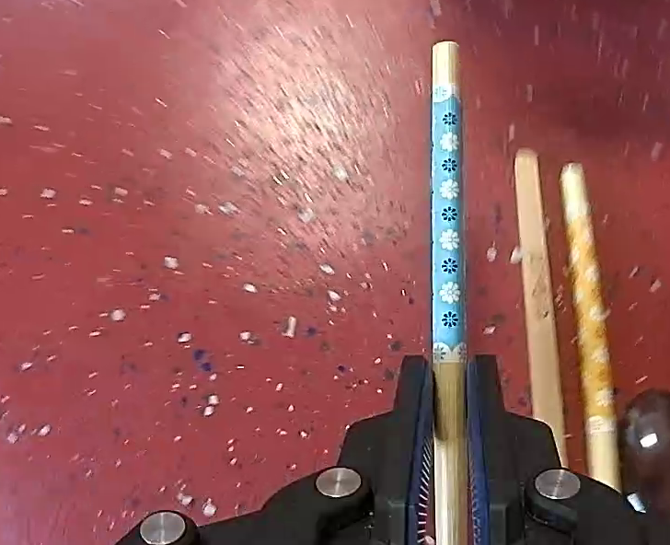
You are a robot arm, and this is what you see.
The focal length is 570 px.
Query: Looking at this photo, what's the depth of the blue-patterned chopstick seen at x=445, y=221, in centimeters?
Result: ~12.5 centimeters
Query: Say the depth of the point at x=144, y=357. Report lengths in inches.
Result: ~6.6 inches
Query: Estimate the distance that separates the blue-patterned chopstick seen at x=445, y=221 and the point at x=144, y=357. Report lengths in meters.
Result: ~0.101 meters
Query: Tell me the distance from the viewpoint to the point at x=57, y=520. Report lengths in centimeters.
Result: ~15.1 centimeters
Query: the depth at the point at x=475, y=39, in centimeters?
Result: ~20.1 centimeters
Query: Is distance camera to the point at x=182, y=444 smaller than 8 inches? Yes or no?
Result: yes
